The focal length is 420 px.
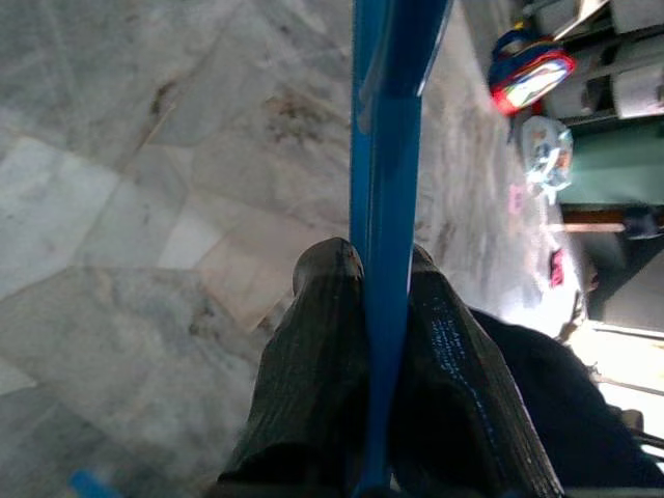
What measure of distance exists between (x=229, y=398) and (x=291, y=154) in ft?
1.856

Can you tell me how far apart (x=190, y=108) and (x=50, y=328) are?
46.8cm

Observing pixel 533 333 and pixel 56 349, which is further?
pixel 56 349

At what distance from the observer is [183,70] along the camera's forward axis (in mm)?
830

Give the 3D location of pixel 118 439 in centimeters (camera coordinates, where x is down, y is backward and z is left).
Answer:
(35.2, -76.0, 38.4)

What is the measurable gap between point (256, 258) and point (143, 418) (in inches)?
14.94

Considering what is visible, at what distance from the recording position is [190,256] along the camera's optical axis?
0.839 metres

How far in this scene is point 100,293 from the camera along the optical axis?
2.389 feet

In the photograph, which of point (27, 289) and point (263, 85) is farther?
point (263, 85)

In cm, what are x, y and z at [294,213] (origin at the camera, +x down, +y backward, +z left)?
(-7.3, -101.2, 9.0)

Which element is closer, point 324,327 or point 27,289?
point 324,327

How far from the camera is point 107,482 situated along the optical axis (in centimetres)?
75.4

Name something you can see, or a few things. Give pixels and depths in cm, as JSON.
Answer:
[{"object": "blue bar", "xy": [385, 156], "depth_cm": 5.7}]

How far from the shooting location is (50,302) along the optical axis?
678 mm

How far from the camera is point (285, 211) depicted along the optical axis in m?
0.995

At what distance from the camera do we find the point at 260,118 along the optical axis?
94.2cm

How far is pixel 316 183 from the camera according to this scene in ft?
3.478

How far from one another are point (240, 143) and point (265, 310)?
0.374 meters
